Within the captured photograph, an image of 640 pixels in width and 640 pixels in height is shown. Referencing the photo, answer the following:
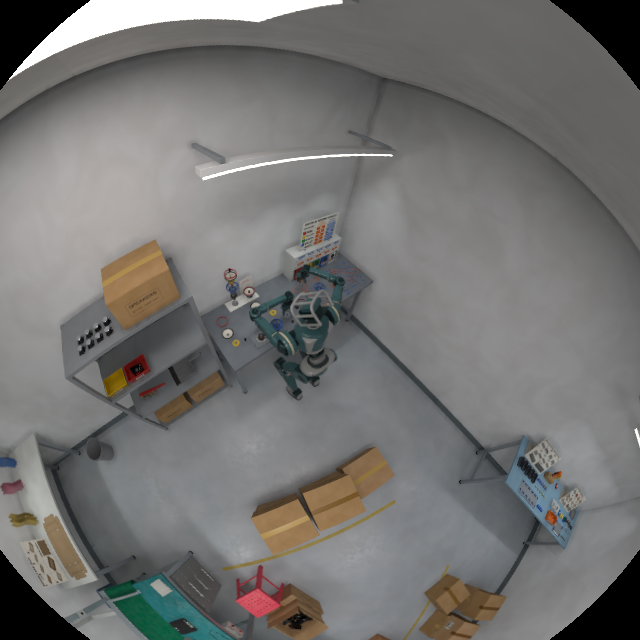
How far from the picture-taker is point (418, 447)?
2259mm

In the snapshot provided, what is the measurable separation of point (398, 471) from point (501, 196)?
265.6cm

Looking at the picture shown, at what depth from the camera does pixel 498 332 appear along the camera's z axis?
1.596 metres

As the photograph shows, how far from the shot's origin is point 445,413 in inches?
99.22

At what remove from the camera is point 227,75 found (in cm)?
64.7

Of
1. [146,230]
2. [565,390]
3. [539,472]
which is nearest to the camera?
[146,230]

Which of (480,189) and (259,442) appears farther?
(259,442)

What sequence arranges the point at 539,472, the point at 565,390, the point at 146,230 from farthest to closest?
the point at 539,472
the point at 565,390
the point at 146,230

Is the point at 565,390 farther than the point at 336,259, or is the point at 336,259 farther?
the point at 336,259

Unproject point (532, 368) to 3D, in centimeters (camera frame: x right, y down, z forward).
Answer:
(181.4, 41.4, 142.1)

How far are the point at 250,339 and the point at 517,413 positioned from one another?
266.7 centimetres

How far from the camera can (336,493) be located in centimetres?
148.7

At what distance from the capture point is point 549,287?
1096 millimetres

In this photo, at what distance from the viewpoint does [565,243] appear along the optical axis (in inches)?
34.48

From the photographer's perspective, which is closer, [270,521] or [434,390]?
[270,521]

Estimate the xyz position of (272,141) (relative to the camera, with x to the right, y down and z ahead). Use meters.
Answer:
(-0.293, -1.101, 1.155)

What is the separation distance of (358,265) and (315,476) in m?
2.239

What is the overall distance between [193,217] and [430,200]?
168.1 centimetres

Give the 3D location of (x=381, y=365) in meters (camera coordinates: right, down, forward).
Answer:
(0.751, 0.556, 2.796)

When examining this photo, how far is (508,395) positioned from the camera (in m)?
1.713

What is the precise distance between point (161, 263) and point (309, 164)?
1242 millimetres

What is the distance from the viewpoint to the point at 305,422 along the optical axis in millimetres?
2270

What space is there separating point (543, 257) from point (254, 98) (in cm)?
202.4
